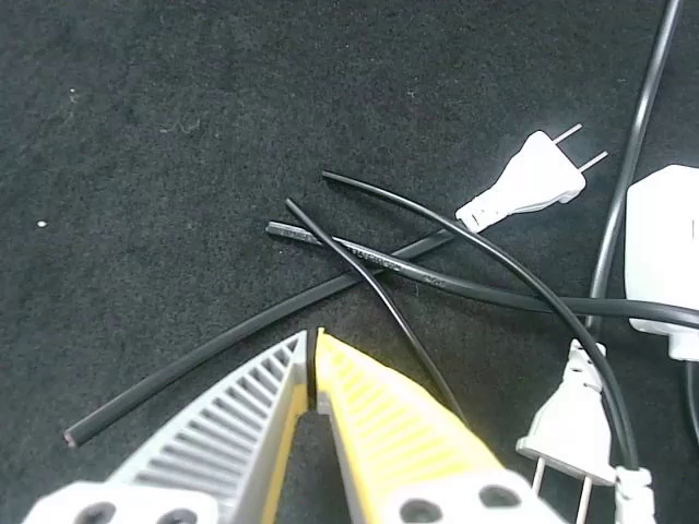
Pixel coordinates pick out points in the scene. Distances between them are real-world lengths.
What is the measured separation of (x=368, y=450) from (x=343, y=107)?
0.408 ft

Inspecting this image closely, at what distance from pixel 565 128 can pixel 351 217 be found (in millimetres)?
83

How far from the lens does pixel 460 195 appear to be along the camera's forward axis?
168 mm

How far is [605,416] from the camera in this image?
0.469 ft

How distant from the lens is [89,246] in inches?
6.36

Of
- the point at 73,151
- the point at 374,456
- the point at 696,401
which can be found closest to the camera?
the point at 374,456

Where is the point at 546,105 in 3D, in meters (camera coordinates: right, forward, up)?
(0.074, 0.178, 0.054)

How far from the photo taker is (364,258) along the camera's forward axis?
0.160 m

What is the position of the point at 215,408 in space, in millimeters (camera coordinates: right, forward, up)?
(-23, 94, -29)

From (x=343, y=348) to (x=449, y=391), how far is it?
4.8 centimetres

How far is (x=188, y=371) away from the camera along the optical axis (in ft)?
0.496

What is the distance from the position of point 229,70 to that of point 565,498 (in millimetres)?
176

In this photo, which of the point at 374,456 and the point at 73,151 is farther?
the point at 73,151

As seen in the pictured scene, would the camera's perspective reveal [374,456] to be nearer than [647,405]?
Yes

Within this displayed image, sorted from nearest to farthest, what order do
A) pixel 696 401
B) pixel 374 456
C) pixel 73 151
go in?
pixel 374 456 < pixel 696 401 < pixel 73 151

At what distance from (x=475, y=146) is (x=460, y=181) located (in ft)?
0.048

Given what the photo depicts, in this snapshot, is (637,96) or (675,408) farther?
(637,96)

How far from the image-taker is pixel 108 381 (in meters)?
0.150

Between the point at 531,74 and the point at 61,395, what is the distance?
7.46 inches

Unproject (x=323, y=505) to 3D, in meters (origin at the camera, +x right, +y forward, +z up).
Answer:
(-0.004, 0.142, -0.071)

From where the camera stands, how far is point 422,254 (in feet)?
0.535

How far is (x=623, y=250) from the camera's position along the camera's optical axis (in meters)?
0.165

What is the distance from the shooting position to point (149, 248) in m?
0.161
